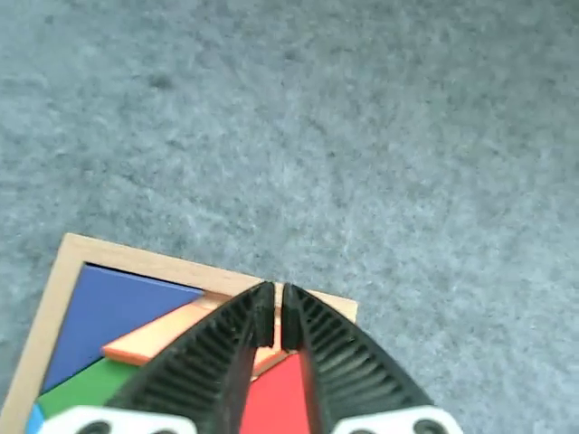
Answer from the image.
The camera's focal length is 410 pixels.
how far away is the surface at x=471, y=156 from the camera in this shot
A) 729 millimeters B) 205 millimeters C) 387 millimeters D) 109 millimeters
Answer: B)
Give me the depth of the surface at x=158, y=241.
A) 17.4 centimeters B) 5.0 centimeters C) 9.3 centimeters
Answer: A)
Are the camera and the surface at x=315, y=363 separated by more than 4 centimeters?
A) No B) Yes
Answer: B)
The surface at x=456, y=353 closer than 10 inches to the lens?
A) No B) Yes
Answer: B)
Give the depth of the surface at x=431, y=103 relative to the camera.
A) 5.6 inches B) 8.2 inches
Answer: B)
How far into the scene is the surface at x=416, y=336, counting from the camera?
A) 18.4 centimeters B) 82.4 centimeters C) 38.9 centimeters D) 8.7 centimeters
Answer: A)
